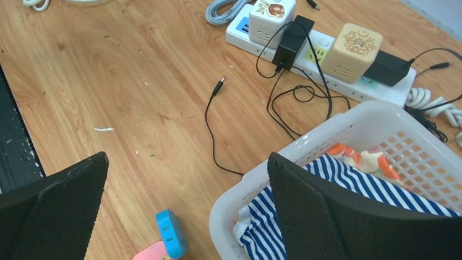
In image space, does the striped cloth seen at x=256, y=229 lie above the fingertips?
No
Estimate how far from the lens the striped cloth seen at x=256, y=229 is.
11.7 inches
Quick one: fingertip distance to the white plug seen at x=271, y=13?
12.9 inches
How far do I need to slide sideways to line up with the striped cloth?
2.9 inches right
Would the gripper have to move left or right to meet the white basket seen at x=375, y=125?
Right
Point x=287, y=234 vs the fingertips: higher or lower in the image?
Lower
